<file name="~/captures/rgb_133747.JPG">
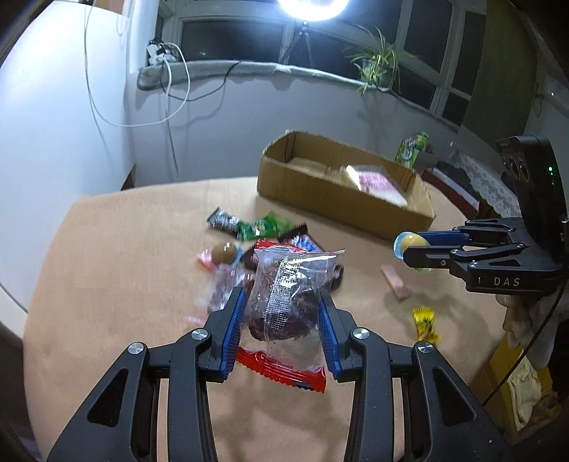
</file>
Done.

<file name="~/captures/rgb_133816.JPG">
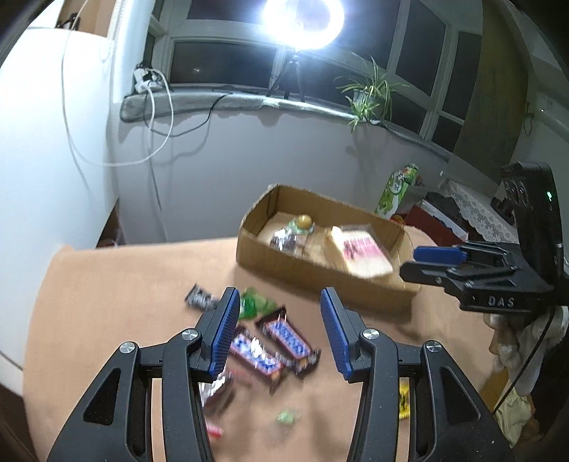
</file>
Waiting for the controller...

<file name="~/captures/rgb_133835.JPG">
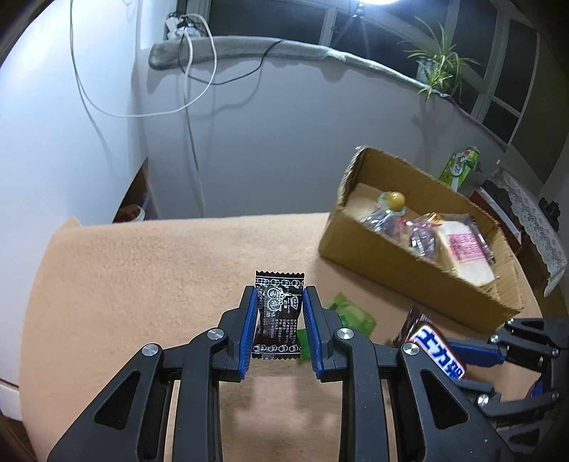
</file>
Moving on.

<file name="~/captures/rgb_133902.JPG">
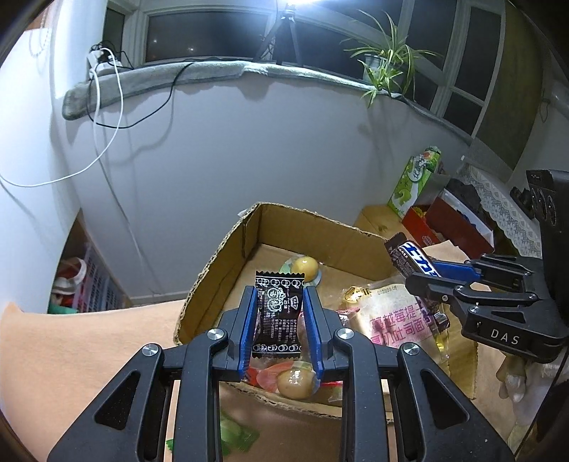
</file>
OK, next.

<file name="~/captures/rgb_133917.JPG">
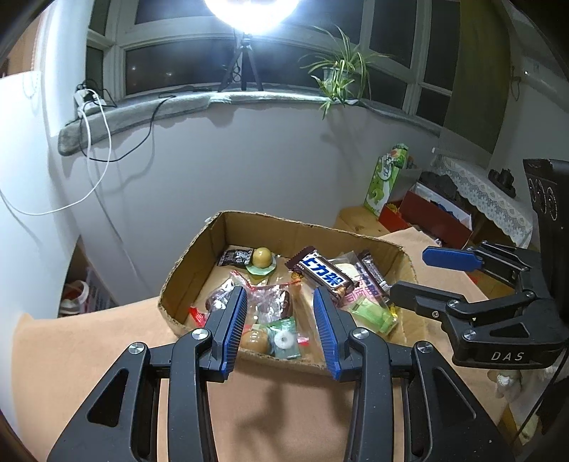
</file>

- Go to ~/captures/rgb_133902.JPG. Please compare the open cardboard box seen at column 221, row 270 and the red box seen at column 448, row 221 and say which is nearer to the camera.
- The open cardboard box is closest.
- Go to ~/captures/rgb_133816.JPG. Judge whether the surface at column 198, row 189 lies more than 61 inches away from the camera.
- no
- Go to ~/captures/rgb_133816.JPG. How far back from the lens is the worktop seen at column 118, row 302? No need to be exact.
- I'd estimate 8 inches.
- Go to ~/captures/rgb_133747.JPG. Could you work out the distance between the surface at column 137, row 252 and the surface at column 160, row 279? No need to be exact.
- Roughly 2 inches in a straight line.
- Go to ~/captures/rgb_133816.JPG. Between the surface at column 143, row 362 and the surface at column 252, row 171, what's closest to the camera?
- Looks like the surface at column 143, row 362.
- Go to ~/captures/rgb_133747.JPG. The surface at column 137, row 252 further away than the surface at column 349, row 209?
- no
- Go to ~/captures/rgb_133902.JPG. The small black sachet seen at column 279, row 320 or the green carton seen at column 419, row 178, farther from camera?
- The green carton, it's more distant.
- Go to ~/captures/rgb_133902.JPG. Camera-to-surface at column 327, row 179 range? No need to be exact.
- Maybe 26 inches.
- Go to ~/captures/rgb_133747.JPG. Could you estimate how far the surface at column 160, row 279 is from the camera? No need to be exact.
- Its depth is about 8 inches.
